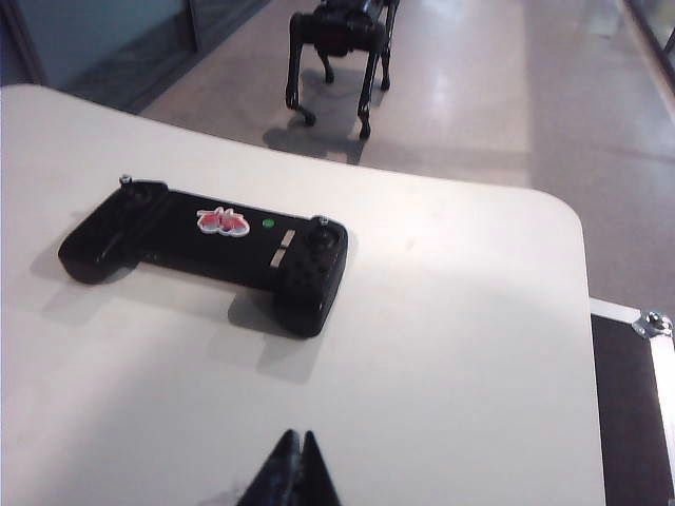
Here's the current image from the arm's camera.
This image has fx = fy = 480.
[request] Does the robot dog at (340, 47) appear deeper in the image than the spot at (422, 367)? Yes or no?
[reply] yes
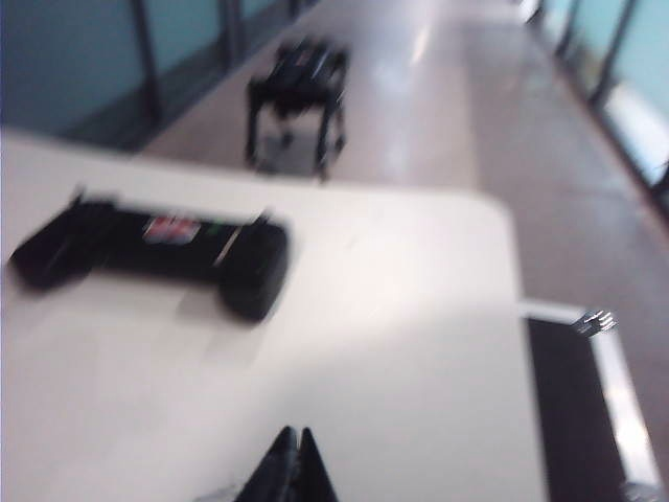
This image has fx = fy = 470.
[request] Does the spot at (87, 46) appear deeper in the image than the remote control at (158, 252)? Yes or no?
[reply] yes
